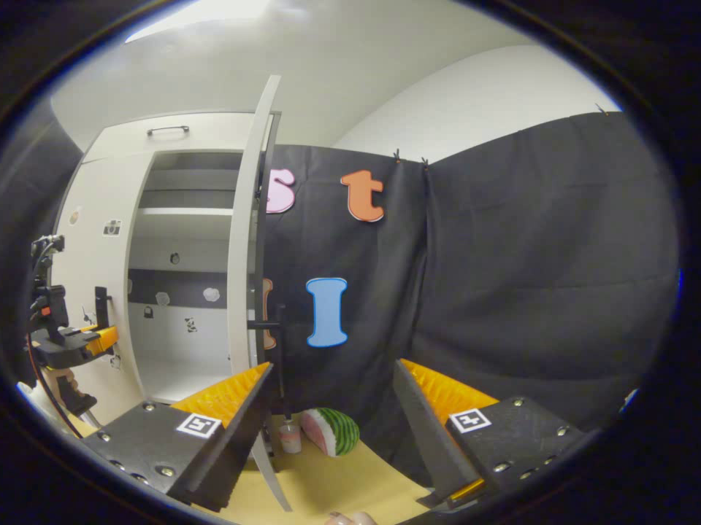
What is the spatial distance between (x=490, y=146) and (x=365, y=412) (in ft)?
4.517

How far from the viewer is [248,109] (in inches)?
16.95

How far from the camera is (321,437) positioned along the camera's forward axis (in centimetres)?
52.3

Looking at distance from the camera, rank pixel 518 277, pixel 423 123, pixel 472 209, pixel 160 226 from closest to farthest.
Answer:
pixel 160 226 < pixel 518 277 < pixel 472 209 < pixel 423 123

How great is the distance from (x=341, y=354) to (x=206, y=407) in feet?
2.715

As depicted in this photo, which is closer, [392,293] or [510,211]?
[510,211]

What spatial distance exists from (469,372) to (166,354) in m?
0.953

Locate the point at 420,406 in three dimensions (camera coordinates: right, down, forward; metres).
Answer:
(0.037, 0.081, 0.093)

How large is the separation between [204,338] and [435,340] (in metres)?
0.765

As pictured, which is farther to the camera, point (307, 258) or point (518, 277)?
point (307, 258)

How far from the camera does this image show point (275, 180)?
2.789ft

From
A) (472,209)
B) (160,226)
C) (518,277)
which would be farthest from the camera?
(472,209)

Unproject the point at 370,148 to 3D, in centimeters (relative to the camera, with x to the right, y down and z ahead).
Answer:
(15.8, -91.8, 148.0)

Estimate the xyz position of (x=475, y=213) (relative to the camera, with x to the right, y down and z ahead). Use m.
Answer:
(0.453, -0.201, 0.742)

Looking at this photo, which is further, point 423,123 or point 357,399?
point 423,123

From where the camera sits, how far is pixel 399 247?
901mm

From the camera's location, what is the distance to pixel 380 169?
98.4 cm

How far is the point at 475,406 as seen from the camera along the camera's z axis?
0.082m

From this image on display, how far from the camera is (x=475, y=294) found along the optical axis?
67.4 cm

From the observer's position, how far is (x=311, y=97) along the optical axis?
1.352 metres

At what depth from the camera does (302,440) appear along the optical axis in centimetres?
55.5

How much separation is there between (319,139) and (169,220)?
2011 millimetres

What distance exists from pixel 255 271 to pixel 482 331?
66.2 centimetres
